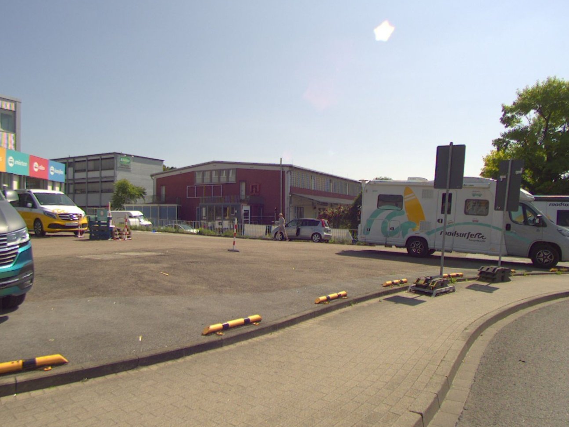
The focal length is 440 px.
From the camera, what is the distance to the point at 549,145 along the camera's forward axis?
3940cm

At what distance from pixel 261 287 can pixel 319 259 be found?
5316 millimetres

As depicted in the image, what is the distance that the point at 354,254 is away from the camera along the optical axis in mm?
15258

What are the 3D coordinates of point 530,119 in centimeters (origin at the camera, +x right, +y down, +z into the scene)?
(2192, -811, 4119)

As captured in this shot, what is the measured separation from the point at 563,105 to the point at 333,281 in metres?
37.8

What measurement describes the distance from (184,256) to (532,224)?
1113cm

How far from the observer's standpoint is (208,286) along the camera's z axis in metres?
7.13

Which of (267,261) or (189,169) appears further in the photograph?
(189,169)

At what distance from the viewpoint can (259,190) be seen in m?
51.7

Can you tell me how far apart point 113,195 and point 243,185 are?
1782 centimetres

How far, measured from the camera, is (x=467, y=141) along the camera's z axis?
9.39 meters

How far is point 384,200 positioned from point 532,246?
5.37 meters

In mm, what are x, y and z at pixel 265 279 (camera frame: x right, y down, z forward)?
(-374, 1190, 8140)

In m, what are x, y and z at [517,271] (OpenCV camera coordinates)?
(6.36, 1.55, 12.54)

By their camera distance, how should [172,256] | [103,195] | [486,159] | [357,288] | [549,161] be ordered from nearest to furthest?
[357,288]
[172,256]
[549,161]
[486,159]
[103,195]

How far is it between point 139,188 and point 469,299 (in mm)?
54652

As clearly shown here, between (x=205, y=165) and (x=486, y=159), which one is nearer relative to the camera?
(x=486, y=159)

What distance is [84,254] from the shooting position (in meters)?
9.50

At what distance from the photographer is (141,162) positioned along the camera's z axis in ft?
224

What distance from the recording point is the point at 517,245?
14.6 m

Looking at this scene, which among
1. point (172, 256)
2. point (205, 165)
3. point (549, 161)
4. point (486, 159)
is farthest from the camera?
point (205, 165)

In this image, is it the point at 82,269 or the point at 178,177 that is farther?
the point at 178,177

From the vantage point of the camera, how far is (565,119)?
135 ft
